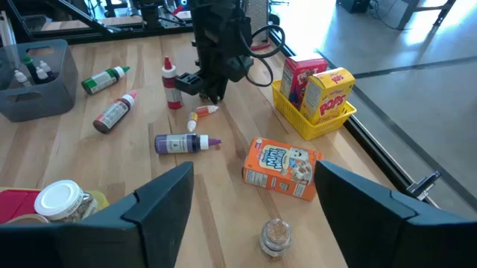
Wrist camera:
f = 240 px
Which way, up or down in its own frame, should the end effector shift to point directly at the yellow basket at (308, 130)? Down
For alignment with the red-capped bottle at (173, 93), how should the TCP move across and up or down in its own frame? Left: 146 mm / down: 49 mm
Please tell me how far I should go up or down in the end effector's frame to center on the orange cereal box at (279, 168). Down: 137 mm
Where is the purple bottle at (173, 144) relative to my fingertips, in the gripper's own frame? Left: 125 mm / down: 118 mm / forward: 303 mm
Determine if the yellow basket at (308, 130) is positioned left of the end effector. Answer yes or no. No
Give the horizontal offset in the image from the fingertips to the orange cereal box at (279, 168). Right: 57 mm
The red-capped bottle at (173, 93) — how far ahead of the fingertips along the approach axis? Approx. 413 mm
